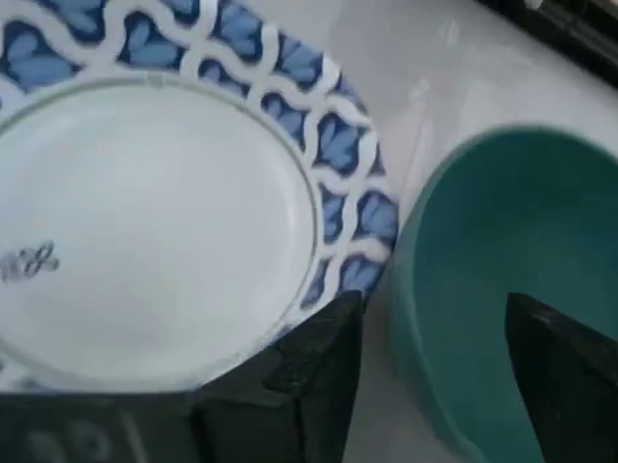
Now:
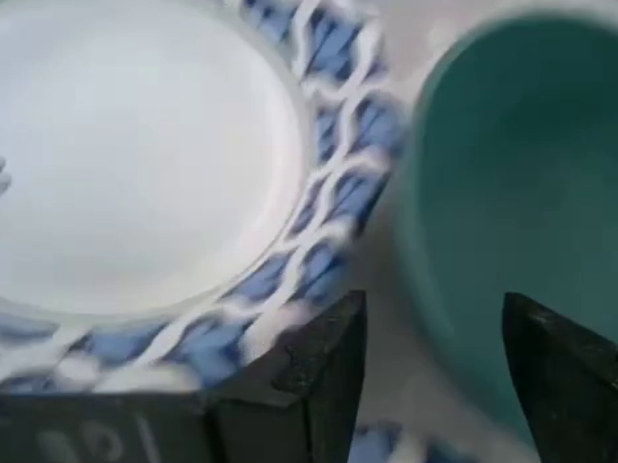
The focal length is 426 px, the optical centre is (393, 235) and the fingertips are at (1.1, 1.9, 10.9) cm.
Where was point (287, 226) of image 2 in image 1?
[296, 300]
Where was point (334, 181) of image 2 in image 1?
[340, 263]
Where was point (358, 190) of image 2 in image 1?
[361, 274]
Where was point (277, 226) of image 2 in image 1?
[288, 300]
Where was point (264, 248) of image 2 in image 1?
[277, 321]
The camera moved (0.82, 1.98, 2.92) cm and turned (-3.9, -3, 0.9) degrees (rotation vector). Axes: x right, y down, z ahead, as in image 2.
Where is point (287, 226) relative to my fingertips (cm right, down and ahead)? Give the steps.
Same point in image 1: (296, 300)
Lens distortion: small
Without the rotation = (296, 300) rotated by (3.9, 3, -0.9) degrees = (321, 271)
Shift in y = 271 - 226 = 45 px
Pixels from centre = 271 - 235 = 36 px
Depth = (focal length · move down - pixels from centre · move ahead) / shift = (426 · 1.98 - 36 · 2.92) / 45 = (843.48 - 105.12) / 45 = 738.36 / 45 = 16.4 cm
Right of the camera = (x - centre x) · depth / focal length = (287 - 393) · 16.4 / 426 = -4.1 cm
Down from the camera = (y - centre y) · depth / focal length = (226 - 235) · 16.4 / 426 = -0.3 cm
From the fingertips = (right, down, depth) - fingertips = (-4.1, -0.3, 16.4) - (1.1, 1.9, 10.9) = (-5.2, -2.2, 5.5) cm
Between the fingers? no
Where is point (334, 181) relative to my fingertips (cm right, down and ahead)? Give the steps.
Same point in image 1: (340, 263)
Lens distortion: small
Without the rotation = (340, 263) rotated by (3.9, 3, -0.9) degrees = (363, 235)
Shift in y = 235 - 181 = 54 px
Pixels from centre = 235 - 235 = 0 px
Depth = (focal length · move down - pixels from centre · move ahead) / shift = (426 · 1.98 - 0 · 2.92) / 54 = (843.48 - 0) / 54 = 843.48 / 54 = 15.6 cm
Right of the camera = (x - centre x) · depth / focal length = (334 - 393) · 15.6 / 426 = -2.2 cm
Down from the camera = (y - centre y) · depth / focal length = (181 - 235) · 15.6 / 426 = -2.0 cm
From the fingertips = (right, down, depth) - fingertips = (-2.2, -2.0, 15.6) - (1.1, 1.9, 10.9) = (-3.3, -3.9, 4.7) cm
Between the fingers? no
